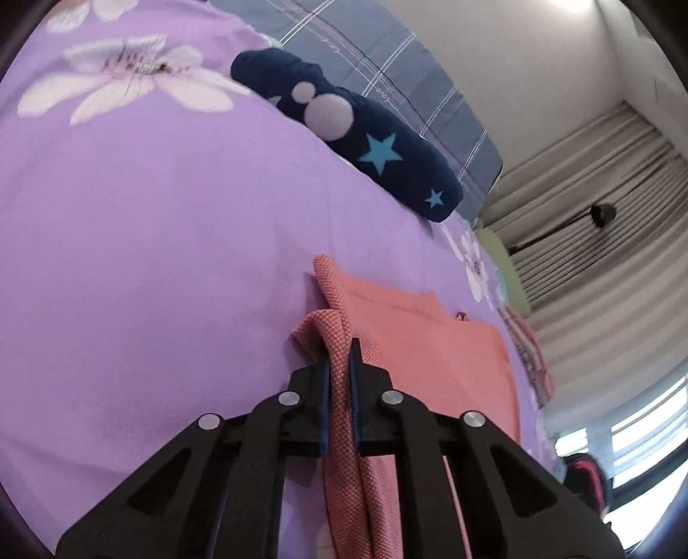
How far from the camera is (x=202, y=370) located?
3.15 inches

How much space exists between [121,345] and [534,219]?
1752 mm

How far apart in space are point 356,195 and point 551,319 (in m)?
1.400

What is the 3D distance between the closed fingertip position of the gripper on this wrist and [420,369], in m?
0.066

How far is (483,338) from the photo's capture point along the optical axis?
31.5 cm

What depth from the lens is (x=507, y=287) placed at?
1.098m

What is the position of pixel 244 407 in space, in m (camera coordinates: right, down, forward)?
(-0.036, 0.047, 0.084)

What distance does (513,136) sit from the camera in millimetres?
1188

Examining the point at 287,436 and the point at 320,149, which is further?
the point at 320,149

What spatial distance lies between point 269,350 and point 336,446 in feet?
0.157

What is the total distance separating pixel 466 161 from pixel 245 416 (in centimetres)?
131.4

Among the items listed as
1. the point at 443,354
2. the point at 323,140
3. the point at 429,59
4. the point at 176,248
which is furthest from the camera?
the point at 429,59

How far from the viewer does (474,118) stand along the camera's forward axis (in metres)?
0.969

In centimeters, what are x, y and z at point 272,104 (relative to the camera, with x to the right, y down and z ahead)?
(-8.7, -22.1, 27.4)

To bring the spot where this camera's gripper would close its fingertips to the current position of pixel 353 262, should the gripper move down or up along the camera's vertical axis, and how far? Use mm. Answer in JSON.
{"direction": "up", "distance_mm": 47}

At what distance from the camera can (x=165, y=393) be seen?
66mm

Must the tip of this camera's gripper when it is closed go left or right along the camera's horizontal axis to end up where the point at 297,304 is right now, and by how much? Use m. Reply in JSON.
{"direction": "left", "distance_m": 0.021}

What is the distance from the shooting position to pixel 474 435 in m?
0.057

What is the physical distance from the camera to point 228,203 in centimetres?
12.6

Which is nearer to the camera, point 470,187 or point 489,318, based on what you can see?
point 489,318

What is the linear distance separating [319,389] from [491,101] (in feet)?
5.137

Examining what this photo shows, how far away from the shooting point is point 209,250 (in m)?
0.105

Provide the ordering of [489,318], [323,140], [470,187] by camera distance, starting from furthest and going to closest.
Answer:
[470,187]
[489,318]
[323,140]

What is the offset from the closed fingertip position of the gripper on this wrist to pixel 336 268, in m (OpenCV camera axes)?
(-0.003, -0.041, 0.022)

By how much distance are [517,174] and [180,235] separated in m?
1.922

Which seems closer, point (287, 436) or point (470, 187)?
point (287, 436)

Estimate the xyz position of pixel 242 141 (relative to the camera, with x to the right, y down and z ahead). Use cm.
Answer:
(-7.0, -9.8, 16.0)
